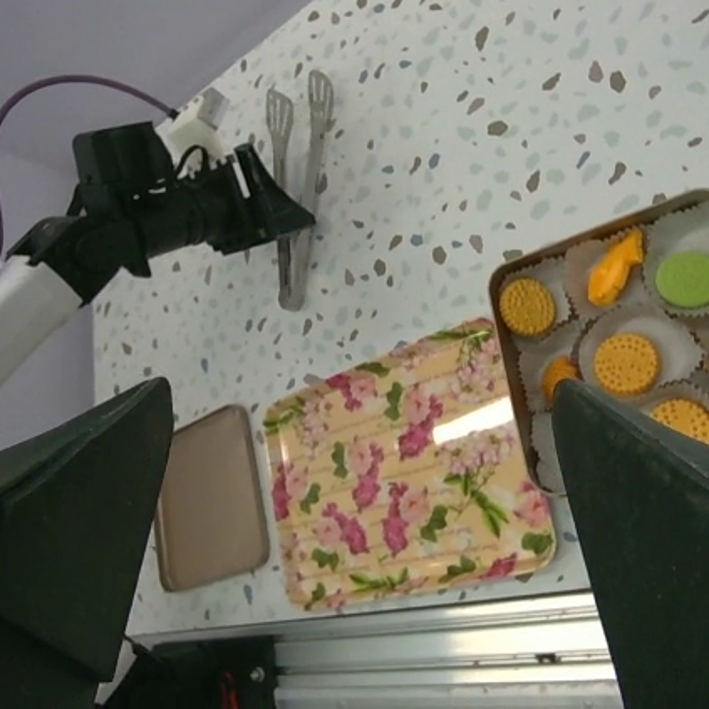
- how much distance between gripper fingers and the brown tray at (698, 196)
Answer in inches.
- 16.0 in
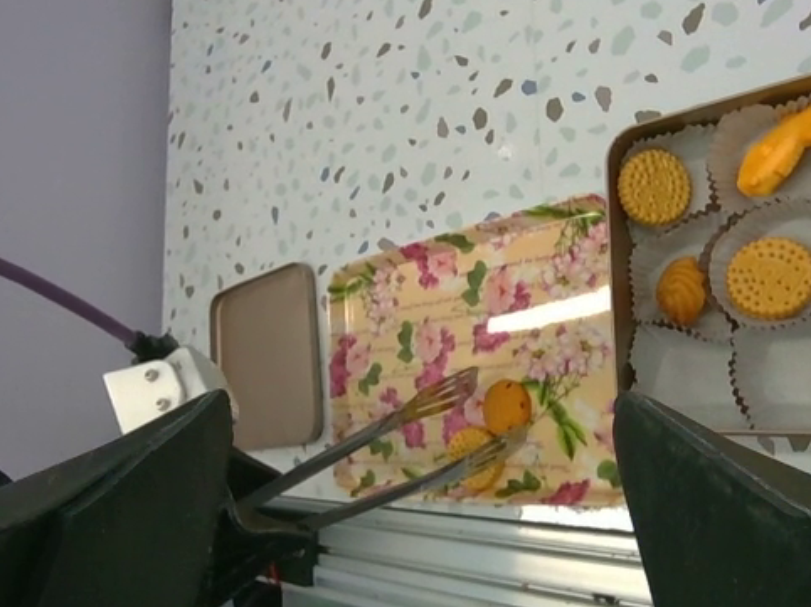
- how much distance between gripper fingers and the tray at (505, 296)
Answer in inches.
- 14.5 in
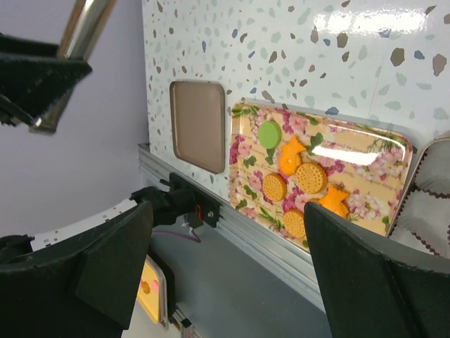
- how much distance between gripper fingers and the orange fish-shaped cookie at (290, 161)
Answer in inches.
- 11.4 in
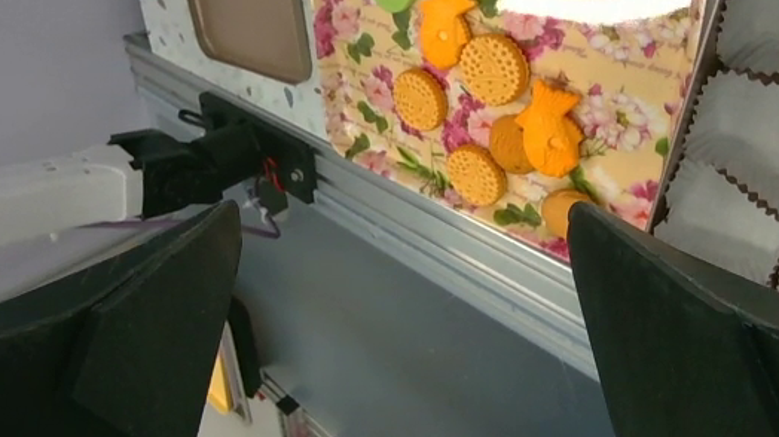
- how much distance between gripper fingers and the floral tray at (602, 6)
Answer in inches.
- 8.8 in
